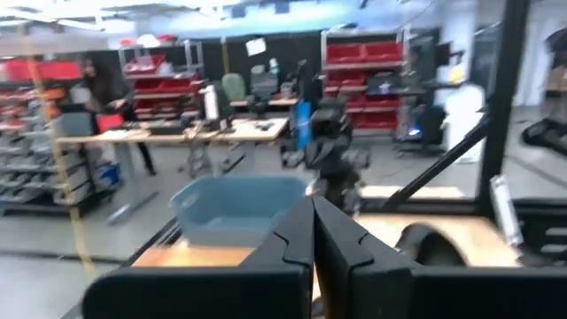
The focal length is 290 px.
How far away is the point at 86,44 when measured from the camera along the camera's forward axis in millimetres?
4733

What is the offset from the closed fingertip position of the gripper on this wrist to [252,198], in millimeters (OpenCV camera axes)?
(-92, 69, 605)

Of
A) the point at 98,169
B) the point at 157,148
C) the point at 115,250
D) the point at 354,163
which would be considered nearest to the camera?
the point at 354,163

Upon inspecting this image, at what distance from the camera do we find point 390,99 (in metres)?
3.96

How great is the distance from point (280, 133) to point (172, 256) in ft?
6.13

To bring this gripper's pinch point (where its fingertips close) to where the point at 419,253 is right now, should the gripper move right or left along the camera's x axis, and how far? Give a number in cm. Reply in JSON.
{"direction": "right", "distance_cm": 23.7}

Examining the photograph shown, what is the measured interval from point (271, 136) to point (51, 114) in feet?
6.22

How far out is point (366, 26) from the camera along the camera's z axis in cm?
400.2

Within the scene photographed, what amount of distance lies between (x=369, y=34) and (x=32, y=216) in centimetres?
456.6

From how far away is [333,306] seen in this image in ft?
0.24

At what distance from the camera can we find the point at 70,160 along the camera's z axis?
9.065 feet

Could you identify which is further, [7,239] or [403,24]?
[403,24]

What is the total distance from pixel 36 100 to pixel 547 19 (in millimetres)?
6119

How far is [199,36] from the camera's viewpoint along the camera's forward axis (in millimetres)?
4682

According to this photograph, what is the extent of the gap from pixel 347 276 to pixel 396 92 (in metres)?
4.17

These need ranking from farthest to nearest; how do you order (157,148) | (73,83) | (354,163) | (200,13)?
(157,148) > (200,13) > (73,83) > (354,163)

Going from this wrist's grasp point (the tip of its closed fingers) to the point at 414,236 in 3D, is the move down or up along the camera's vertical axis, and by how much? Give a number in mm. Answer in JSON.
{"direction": "down", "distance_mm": 124}

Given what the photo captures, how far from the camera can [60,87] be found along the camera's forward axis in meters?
2.50

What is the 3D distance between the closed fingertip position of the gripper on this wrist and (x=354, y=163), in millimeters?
480

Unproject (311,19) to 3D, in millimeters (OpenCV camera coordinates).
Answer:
(374, -2093, 4190)

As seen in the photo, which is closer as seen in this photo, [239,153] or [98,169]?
[98,169]

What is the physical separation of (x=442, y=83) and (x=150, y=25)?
4.62 m

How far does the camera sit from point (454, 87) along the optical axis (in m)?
3.43

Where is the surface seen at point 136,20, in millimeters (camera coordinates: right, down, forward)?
(-2527, -2401, 4813)

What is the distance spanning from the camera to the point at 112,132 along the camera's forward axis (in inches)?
99.67

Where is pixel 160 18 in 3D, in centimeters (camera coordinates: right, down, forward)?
(-208.9, -240.9, 474.4)

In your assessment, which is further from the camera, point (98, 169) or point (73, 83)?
point (98, 169)
